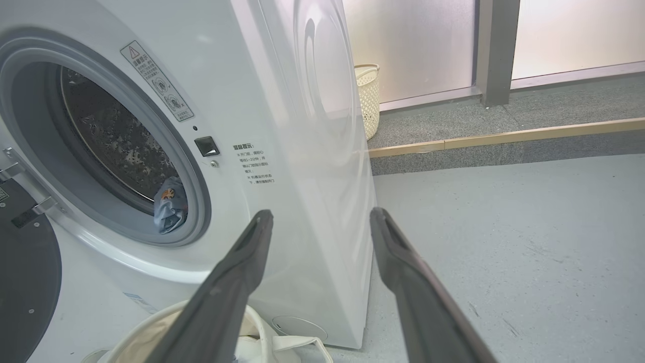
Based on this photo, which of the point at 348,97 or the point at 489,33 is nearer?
the point at 348,97

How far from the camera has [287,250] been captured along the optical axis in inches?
12.74

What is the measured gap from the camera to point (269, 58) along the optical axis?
0.218 metres

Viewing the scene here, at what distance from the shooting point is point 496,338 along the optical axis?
45.5 centimetres

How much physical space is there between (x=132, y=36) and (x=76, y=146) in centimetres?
34.5

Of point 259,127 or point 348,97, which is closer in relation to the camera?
point 259,127

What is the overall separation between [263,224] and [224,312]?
0.118ft

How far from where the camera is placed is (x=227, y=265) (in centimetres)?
7.8

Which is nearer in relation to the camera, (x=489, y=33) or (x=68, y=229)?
(x=68, y=229)

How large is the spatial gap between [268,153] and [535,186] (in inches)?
33.63

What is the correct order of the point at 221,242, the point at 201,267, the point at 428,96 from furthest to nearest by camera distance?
the point at 428,96 > the point at 201,267 > the point at 221,242

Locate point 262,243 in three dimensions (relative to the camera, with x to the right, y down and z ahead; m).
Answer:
(-0.021, 0.023, 0.090)

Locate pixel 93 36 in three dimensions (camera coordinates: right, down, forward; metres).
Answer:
(-0.220, -0.139, 0.229)

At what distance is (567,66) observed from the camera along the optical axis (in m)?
0.918

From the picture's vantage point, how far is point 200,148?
0.280 meters

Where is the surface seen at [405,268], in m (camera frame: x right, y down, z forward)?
(0.027, 0.028, 0.078)

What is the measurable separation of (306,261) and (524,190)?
75.4 centimetres

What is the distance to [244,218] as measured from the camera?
0.331 m

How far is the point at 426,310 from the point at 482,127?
98.3 cm

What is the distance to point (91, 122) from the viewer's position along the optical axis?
0.444 m

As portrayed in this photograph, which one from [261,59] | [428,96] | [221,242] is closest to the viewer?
[261,59]

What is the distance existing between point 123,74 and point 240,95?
0.464ft

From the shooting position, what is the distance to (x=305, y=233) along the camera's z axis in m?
0.296
